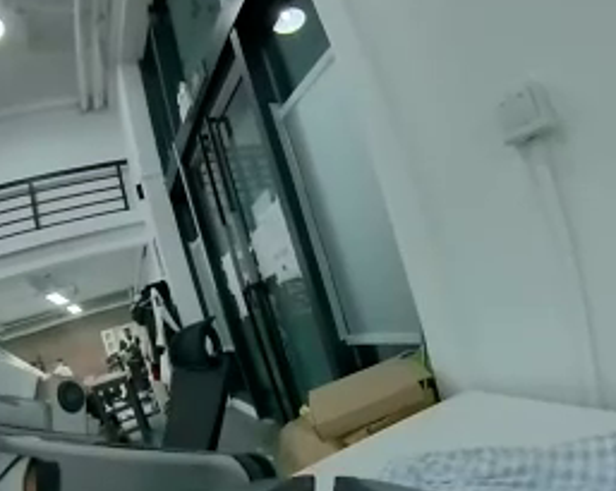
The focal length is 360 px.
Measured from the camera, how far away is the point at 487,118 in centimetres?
61.7

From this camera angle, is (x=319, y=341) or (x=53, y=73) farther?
(x=53, y=73)

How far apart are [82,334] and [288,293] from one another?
155.23 inches

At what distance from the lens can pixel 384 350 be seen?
5.340 ft

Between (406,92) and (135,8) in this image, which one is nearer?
(406,92)

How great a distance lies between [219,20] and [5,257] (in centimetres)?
414.1

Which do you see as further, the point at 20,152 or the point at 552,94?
the point at 20,152

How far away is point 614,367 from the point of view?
0.459 m

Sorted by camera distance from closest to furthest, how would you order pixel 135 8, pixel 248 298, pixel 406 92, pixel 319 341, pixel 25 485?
pixel 25 485
pixel 406 92
pixel 319 341
pixel 248 298
pixel 135 8

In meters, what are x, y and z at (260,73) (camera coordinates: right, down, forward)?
(-0.260, -0.941, 1.918)

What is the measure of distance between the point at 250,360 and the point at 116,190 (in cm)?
321.2

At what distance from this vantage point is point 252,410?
322.3cm

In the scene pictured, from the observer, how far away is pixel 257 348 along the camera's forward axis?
8.802 ft

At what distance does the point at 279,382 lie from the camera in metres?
2.462

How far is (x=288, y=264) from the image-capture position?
81.47 inches

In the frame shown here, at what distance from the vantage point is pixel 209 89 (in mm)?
2396

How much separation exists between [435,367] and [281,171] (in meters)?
1.306

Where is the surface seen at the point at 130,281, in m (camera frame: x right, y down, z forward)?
(-2.502, 0.454, 4.832)

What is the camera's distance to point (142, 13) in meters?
3.627

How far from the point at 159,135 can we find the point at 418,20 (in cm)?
402.4

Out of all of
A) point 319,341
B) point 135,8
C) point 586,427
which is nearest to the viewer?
point 586,427

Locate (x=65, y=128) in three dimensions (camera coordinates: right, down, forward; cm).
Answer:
(-335.5, -172.7, 456.1)

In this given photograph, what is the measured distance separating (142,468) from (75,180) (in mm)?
5439
